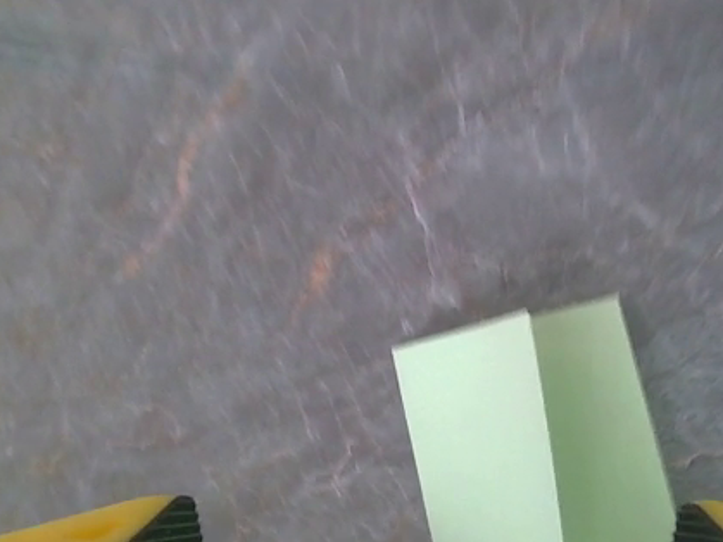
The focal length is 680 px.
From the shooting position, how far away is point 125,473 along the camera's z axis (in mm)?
439

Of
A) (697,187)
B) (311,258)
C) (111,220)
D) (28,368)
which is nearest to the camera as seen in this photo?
(697,187)

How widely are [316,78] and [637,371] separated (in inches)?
6.71

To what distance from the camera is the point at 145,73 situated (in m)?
0.375

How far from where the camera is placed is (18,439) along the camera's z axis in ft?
1.882

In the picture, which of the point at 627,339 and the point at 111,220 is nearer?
the point at 627,339

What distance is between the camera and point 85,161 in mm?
437

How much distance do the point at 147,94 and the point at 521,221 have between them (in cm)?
24.4

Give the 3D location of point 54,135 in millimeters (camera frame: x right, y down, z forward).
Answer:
(-201, -89, 467)

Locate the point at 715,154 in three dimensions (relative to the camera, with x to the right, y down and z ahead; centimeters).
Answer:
(9.4, -3.1, 17.0)

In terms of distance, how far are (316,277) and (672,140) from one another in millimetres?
157

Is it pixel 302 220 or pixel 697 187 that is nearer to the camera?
pixel 697 187

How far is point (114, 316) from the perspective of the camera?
1.404ft

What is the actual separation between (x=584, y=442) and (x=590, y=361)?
2.6 centimetres

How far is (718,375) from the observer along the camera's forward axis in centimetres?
17.4

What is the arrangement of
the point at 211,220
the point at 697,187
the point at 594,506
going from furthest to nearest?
the point at 211,220 > the point at 594,506 > the point at 697,187

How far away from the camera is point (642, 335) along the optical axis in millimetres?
188

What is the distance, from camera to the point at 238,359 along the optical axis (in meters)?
0.337

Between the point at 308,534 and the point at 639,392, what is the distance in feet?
0.596

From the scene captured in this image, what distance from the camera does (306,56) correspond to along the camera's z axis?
28.2cm

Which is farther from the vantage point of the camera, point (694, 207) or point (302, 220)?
point (302, 220)

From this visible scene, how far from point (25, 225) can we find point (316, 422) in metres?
0.331

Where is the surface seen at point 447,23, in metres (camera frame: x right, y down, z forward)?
(0.030, -0.085, 0.228)
